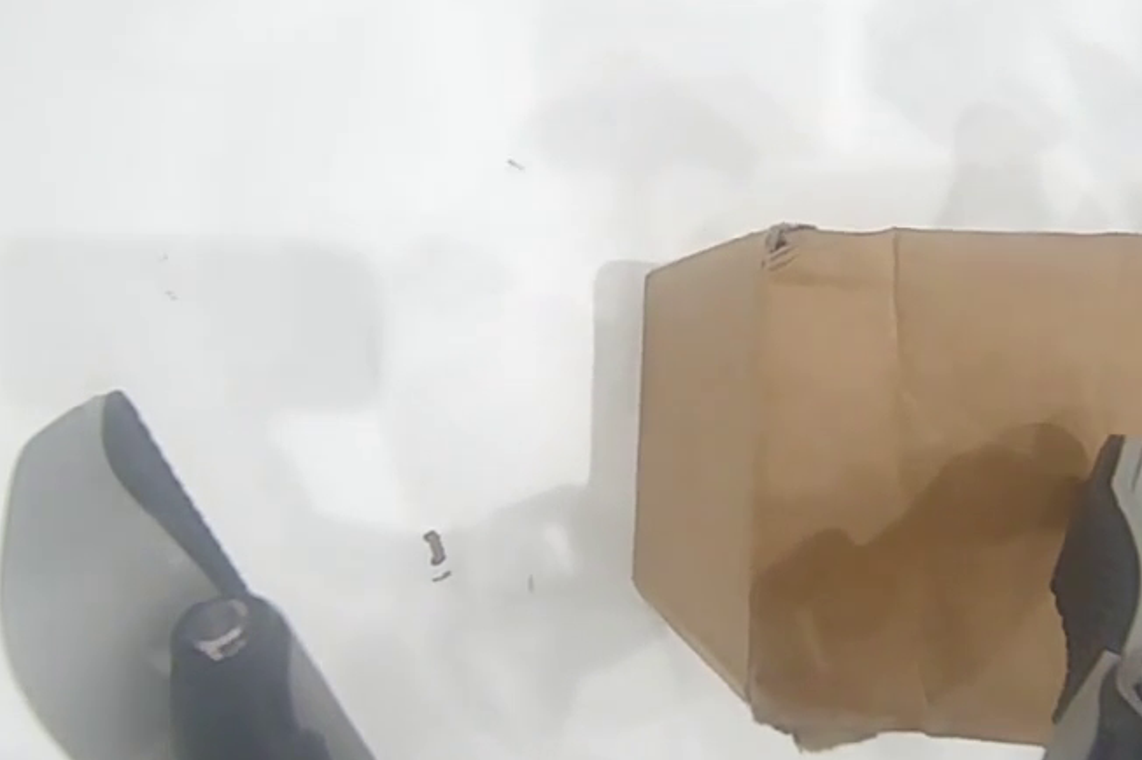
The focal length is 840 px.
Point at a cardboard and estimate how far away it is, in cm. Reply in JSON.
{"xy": [873, 428], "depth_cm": 13.1}
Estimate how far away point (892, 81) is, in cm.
22.2
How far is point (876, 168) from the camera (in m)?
0.22
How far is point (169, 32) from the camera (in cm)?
17.0
